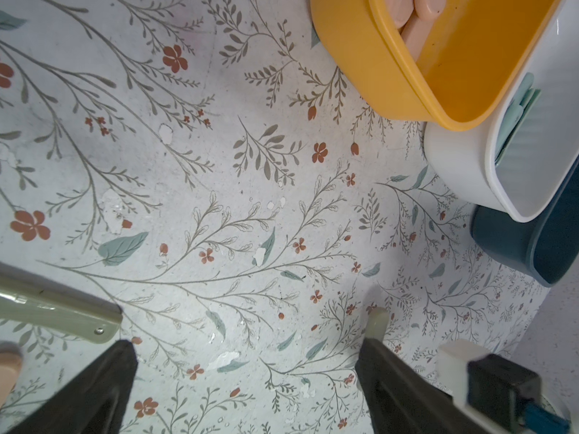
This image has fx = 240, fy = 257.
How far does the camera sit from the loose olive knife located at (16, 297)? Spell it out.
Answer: Twelve centimetres.
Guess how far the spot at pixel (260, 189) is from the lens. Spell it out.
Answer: Nineteen centimetres.
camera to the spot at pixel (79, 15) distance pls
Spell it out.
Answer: Eleven centimetres.
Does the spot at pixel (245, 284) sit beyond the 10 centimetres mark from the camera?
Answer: Yes.
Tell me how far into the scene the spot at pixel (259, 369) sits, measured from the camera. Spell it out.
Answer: Twenty-four centimetres.
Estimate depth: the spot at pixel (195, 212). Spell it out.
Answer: Seventeen centimetres.
